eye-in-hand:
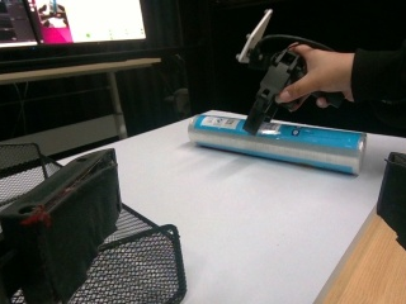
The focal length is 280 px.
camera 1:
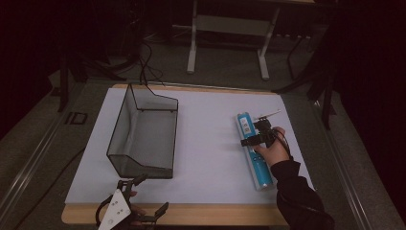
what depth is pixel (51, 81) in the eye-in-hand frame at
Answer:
approximately 177.8 cm
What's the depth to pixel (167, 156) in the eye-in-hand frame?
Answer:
approximately 51.4 cm
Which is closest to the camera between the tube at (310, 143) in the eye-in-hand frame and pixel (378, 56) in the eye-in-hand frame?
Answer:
pixel (378, 56) in the eye-in-hand frame
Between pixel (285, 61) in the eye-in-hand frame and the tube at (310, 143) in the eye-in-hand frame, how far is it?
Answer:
approximately 12.4 cm
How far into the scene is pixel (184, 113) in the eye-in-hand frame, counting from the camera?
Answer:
approximately 208.9 cm
